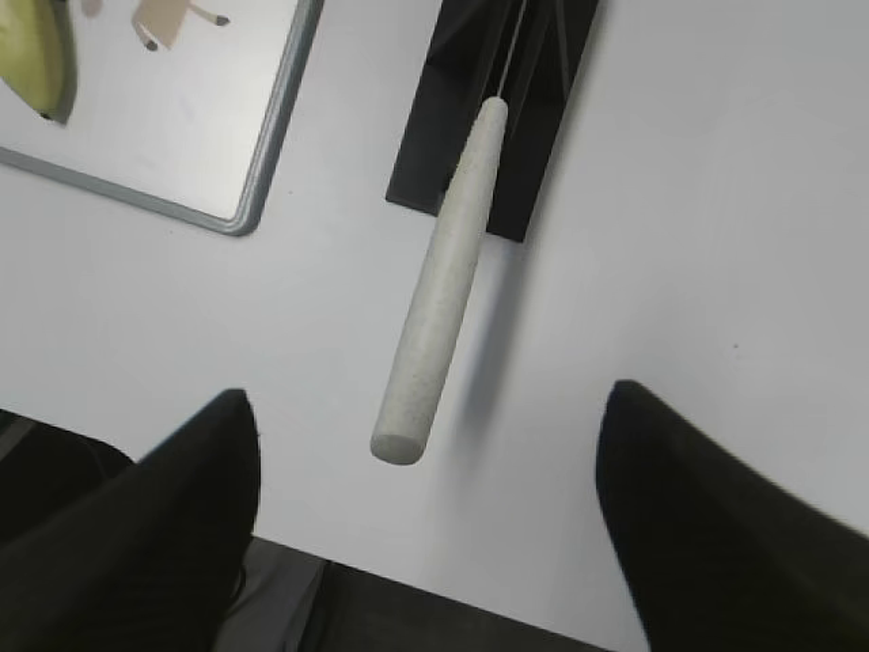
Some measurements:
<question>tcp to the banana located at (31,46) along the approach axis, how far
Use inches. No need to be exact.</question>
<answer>10 inches</answer>
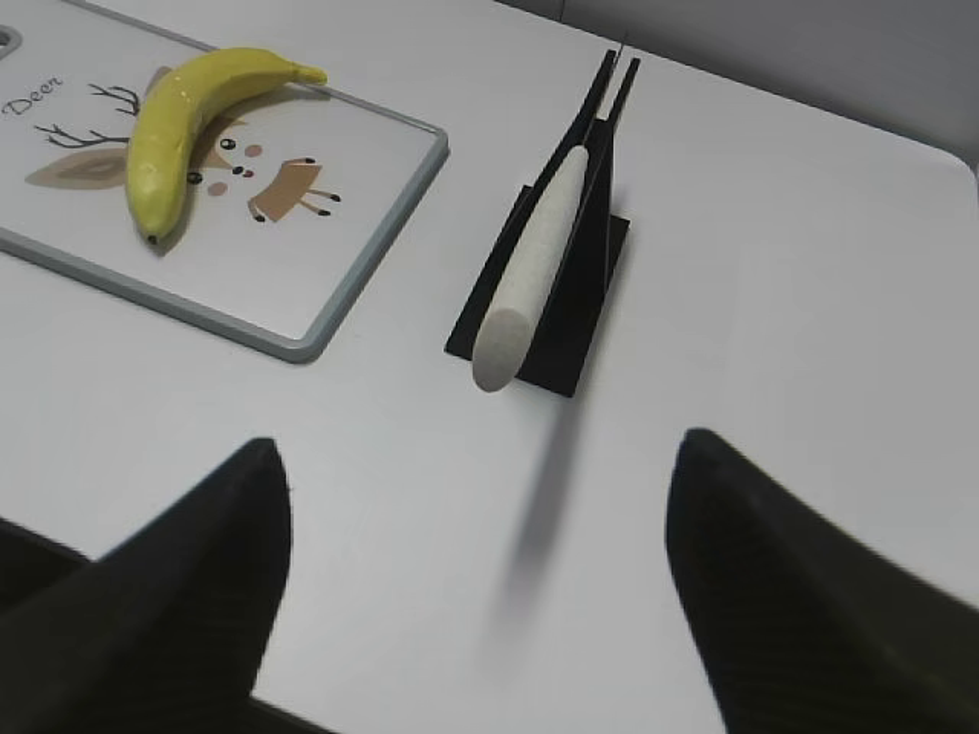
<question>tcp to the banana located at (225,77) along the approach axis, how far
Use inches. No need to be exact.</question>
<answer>16 inches</answer>
